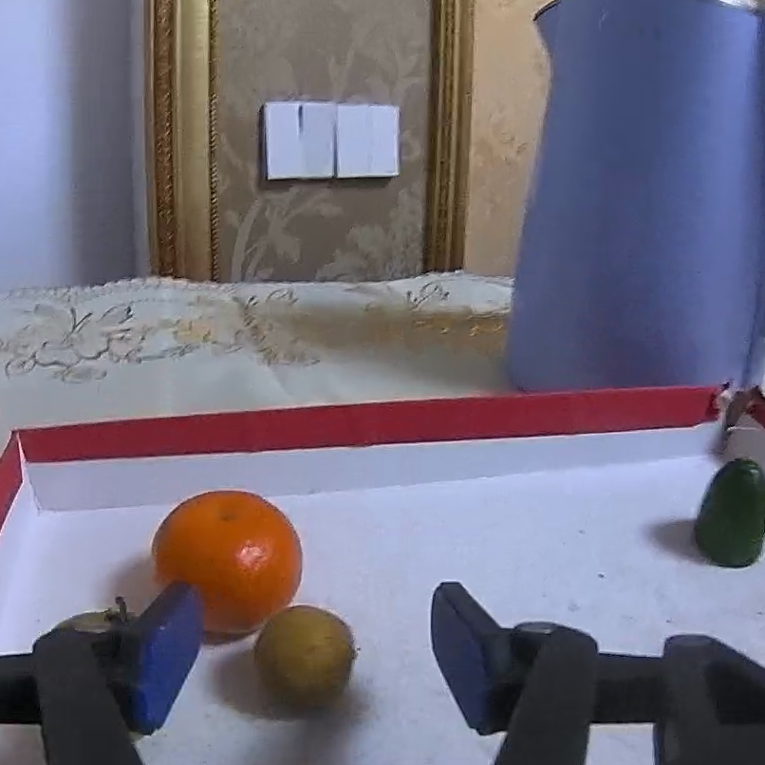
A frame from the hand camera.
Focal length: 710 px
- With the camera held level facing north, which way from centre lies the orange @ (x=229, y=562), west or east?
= west
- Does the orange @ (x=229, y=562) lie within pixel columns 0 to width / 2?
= yes
